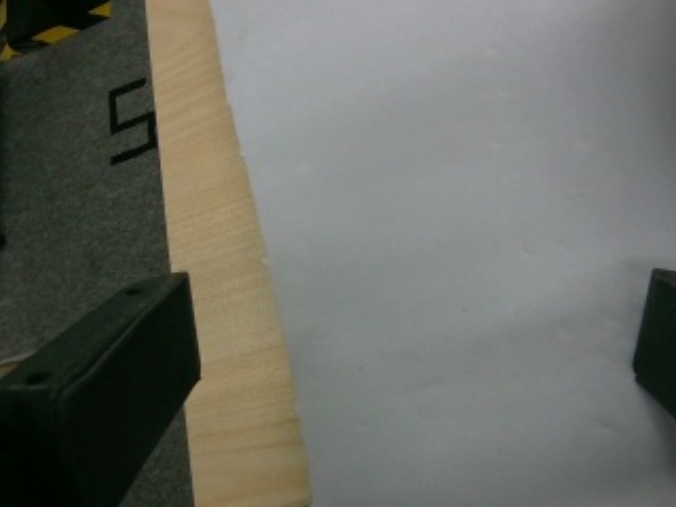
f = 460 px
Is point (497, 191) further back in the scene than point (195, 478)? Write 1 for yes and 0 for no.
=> 0
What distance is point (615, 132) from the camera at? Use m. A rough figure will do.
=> That's 0.10m.
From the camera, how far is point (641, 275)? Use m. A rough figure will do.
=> 0.09m from the camera.
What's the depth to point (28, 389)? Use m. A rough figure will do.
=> Roughly 0.06m from the viewpoint.
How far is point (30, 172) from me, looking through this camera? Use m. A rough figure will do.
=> About 1.11m from the camera.
